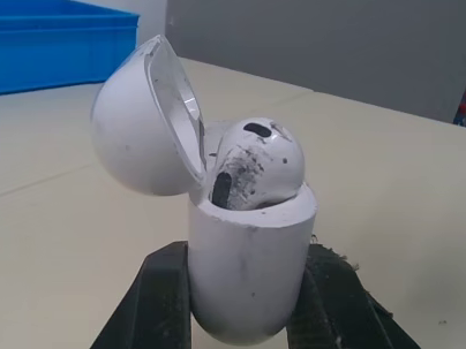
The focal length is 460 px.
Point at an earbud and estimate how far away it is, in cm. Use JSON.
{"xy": [260, 166], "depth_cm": 6.7}
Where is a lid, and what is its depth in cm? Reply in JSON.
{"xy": [147, 115], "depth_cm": 6.5}
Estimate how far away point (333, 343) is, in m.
0.062
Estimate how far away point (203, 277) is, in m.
0.073
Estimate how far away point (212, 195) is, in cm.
6.9
